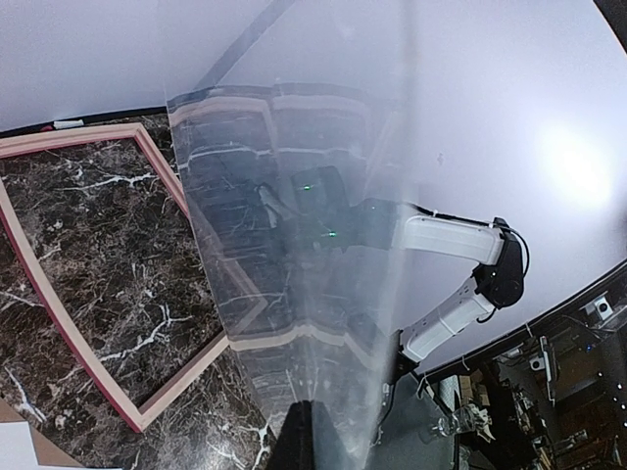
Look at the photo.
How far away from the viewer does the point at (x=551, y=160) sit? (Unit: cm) 59.8 cm
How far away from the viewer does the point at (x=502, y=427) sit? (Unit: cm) 259.3 cm
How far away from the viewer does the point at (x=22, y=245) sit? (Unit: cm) 31.7 cm
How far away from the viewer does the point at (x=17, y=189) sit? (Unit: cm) 34.1 cm
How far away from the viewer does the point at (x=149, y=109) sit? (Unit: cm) 66.3 cm
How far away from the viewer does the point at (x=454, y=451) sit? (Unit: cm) 82.6 cm
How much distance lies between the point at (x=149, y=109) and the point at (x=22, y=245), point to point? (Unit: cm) 45.6 cm
